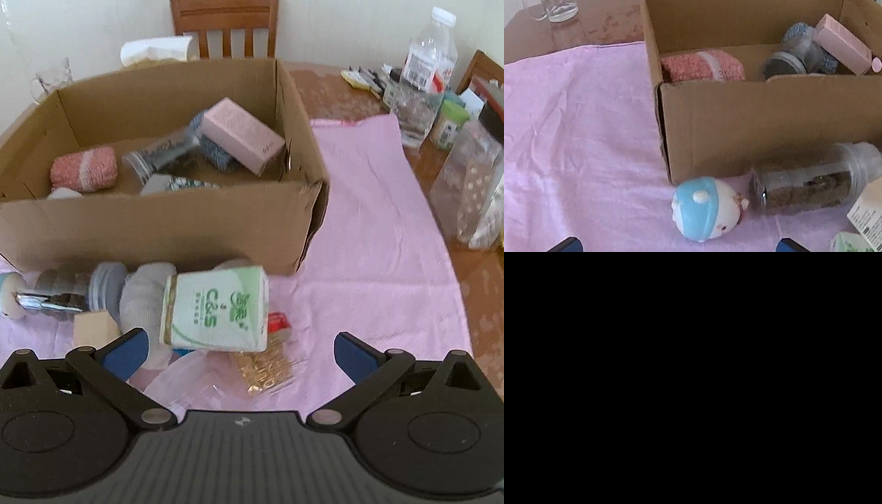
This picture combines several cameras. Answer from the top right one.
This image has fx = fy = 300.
**How wide should I open the fingers to get around the smooth egg-shaped toy @ (705,209)? Give it in cm. Round it. Say it as you would aloud.**
Five centimetres

**Which is more close to camera, the smooth egg-shaped toy @ (705,209) or the fuzzy coral roll @ (703,66)?**
The smooth egg-shaped toy

